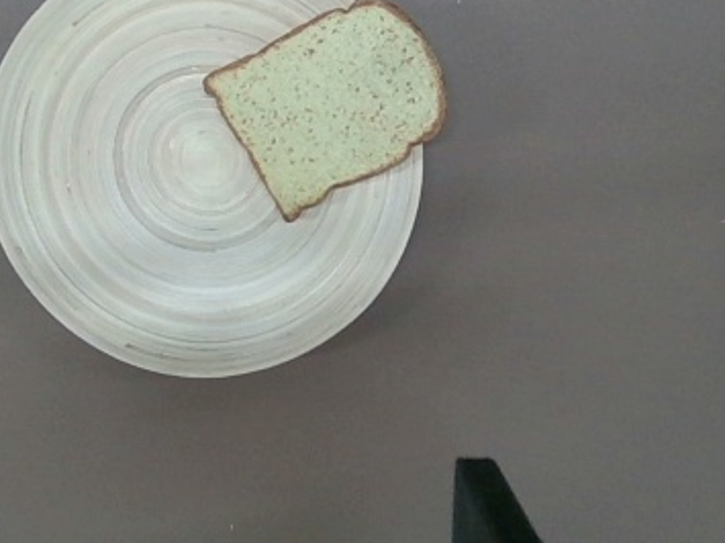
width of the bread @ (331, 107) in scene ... 142 millimeters
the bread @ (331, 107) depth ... 522 millimeters
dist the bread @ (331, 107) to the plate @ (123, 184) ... 160 millimeters
